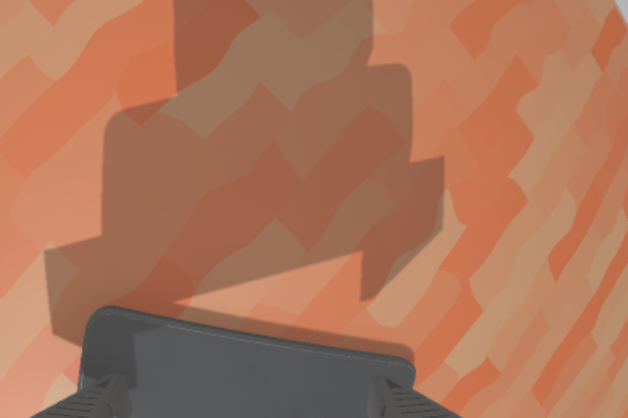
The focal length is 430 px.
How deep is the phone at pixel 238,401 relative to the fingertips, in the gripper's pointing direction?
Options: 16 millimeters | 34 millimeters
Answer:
16 millimeters
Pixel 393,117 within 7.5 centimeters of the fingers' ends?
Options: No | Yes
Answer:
No
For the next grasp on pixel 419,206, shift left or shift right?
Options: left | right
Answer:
right
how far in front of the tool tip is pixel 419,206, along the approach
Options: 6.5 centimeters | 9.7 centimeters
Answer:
6.5 centimeters
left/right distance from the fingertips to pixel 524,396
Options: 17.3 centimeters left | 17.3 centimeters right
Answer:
17.3 centimeters right
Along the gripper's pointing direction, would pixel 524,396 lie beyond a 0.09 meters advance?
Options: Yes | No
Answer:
No
